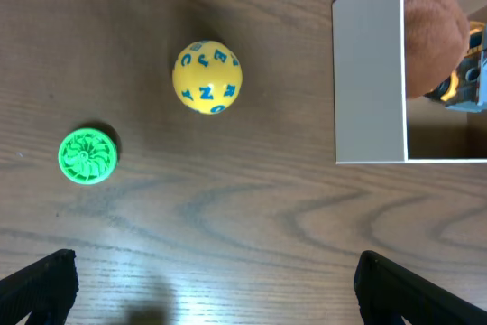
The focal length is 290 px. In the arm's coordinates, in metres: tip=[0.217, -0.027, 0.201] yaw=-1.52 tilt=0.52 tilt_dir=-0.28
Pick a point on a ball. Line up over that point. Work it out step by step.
Ball: at (206, 72)
Where the gripper would land: (174, 202)
Offset right in the image ≈ 0.023 m
Offset up in the image ≈ 0.115 m
Image right, in the arm's axes = (cos(yaw), sin(yaw)) = (cos(-1.52), sin(-1.52)) = (0.051, -0.999)
Image up, in the arm's axes = (-sin(yaw), cos(yaw)) = (0.999, 0.051)
Move = offset right × image right + offset up × image up = 0.023 × (0.051, -0.999) + 0.115 × (0.999, 0.051) = (0.116, -0.017) m
New position = tip + move = (0.217, -0.027) + (0.116, -0.017) = (0.333, -0.044) m
Distance to move = √(0.116² + (-0.017)²) = 0.117 m
Lined up before moving (within 0.02 m)? 0.117 ≥ 0.02, so no
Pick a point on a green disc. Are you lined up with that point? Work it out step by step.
Green disc: at (87, 153)
Where the gripper would land: (174, 202)
Offset right in the image ≈ -0.081 m
Offset up in the image ≈ 0.048 m
Image right, in the arm's axes = (cos(yaw), sin(yaw)) = (cos(-1.52), sin(-1.52)) = (0.051, -0.999)
Image up, in the arm's axes = (-sin(yaw), cos(yaw)) = (0.999, 0.051)
Move = offset right × image right + offset up × image up = -0.081 × (0.051, -0.999) + 0.048 × (0.999, 0.051) = (0.044, 0.083) m
New position = tip + move = (0.217, -0.027) + (0.044, 0.083) = (0.261, 0.056) m
Distance to move = √(0.044² + 0.083²) = 0.094 m
Lined up (within 0.02 m)? 0.094 ≥ 0.02, so no
